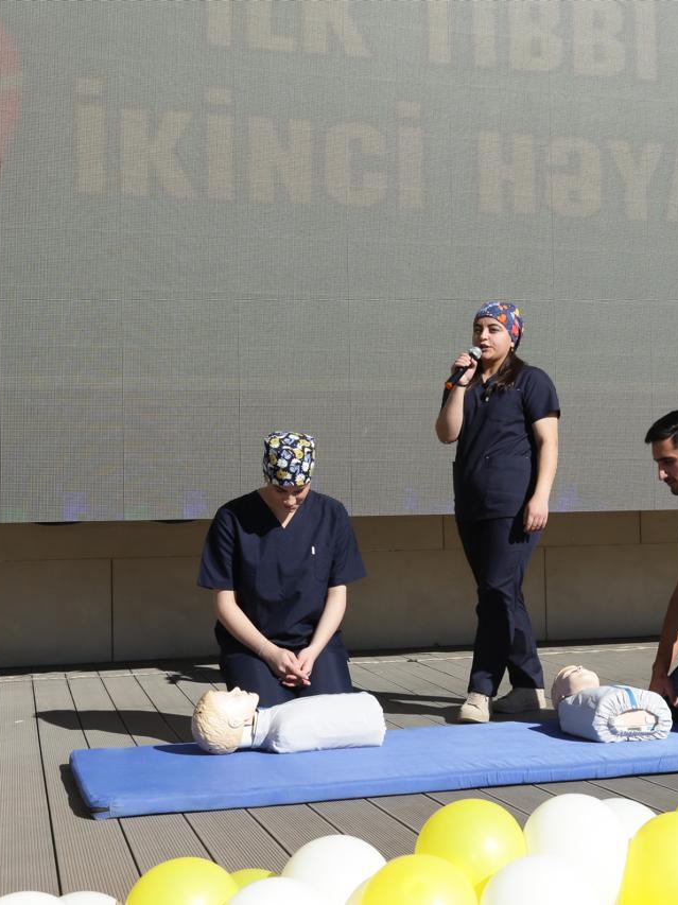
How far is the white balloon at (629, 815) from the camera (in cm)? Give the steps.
Endpoints: (605, 798), (632, 836)
Real span ≈ 5.9 cm
Span in the image = √((632 − 605)² + (836 − 798)²) = 47 px
Focal length ≈ 1280 px
Distance from the camera = focal length × real span ÷ span in the image = 1280 × 5.9 ÷ 47 = 160.7 cm
